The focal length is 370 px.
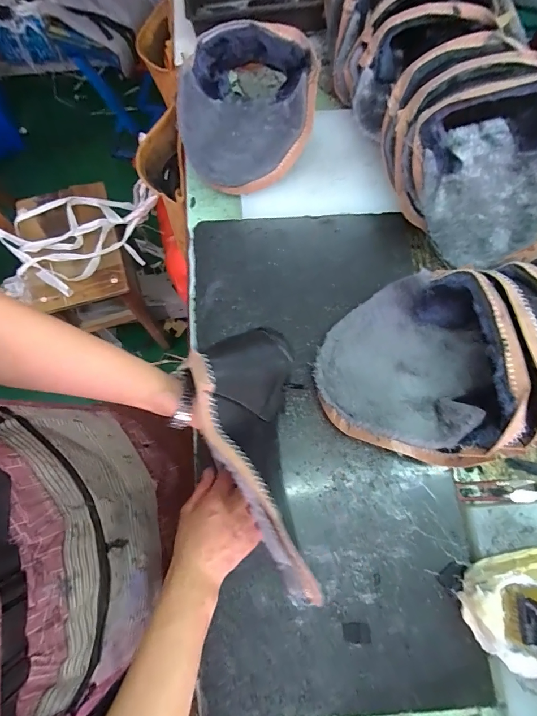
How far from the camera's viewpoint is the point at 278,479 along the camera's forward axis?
0.447m

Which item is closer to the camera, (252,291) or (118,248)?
(252,291)

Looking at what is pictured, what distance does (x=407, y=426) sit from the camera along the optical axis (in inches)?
16.19

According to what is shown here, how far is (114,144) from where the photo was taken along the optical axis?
5.199ft

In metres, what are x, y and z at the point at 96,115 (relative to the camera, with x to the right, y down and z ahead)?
(-0.750, -1.064, 1.619)

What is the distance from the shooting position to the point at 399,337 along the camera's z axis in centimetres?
45.5

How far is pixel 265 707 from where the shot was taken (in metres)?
0.378

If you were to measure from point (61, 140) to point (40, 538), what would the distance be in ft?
6.220

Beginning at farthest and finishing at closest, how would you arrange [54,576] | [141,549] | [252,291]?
[252,291]
[141,549]
[54,576]

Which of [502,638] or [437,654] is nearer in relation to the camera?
[502,638]

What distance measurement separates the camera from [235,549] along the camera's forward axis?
0.376 meters

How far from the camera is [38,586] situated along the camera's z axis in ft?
0.929

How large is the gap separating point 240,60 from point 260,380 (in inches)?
21.84

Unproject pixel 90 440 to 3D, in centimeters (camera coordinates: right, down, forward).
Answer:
(-21.3, 9.8, 44.2)

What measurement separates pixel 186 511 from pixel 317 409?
7.57 inches

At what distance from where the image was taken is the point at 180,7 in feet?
2.260

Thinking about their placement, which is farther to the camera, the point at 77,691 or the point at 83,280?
the point at 83,280

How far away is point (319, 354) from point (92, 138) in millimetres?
1742

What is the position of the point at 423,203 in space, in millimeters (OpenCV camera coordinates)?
(204, -203, 484)

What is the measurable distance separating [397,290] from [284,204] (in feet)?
0.721

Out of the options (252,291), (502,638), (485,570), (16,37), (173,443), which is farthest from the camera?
(16,37)

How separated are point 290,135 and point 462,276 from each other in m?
0.328

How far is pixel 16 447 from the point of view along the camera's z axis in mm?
338
